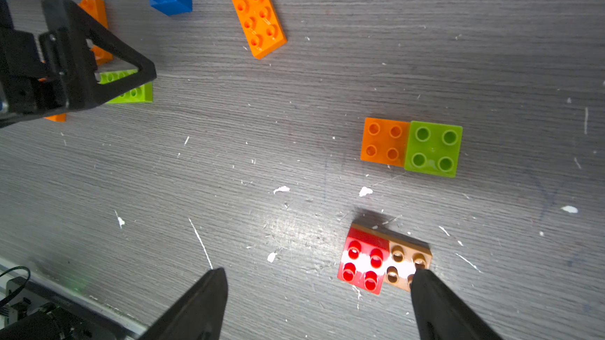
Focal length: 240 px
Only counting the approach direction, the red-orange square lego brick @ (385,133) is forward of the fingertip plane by 10 cm.
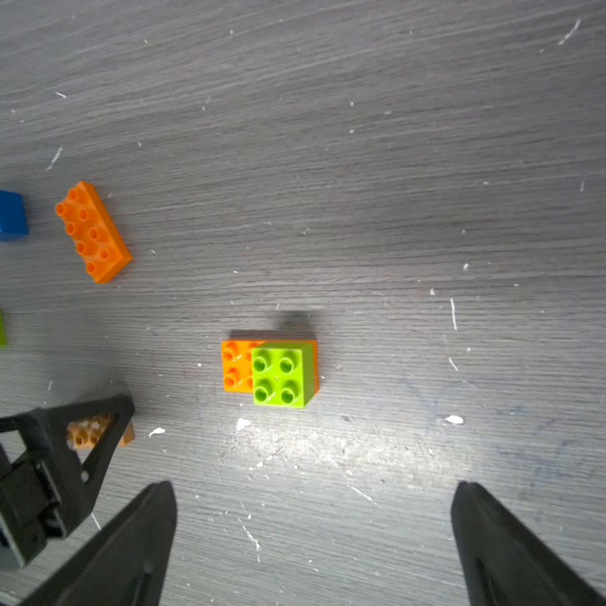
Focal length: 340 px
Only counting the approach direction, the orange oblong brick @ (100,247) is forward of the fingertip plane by 18 cm.
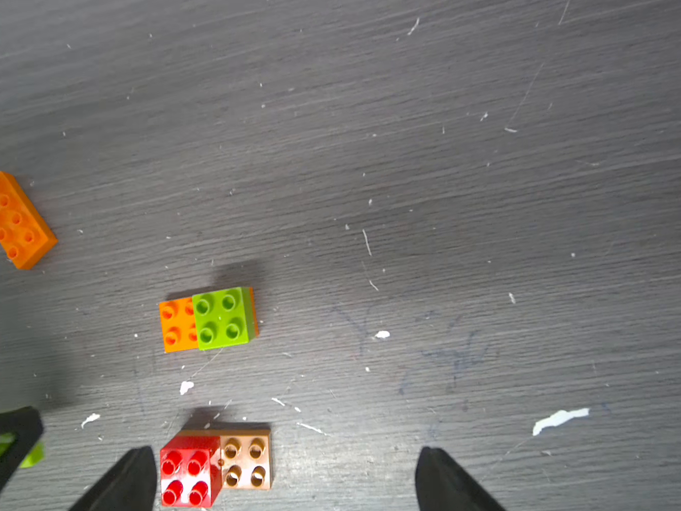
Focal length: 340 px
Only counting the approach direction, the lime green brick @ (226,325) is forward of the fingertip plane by 10 cm.
